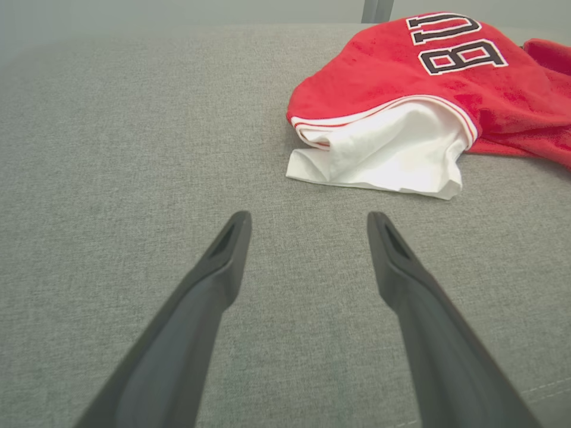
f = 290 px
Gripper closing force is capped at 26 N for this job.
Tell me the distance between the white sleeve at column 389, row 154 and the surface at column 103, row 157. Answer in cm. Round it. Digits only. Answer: 22
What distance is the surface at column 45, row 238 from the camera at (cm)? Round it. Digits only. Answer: 19
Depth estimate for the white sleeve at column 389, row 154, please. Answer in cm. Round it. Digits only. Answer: 21
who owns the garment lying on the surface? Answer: Can't tell who owns it from the photo.
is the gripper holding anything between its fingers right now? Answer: No, it's empty.
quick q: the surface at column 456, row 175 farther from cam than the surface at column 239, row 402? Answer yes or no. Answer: yes
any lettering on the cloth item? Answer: Yes, there is.
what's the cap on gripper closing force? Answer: It's capped at 26 N.
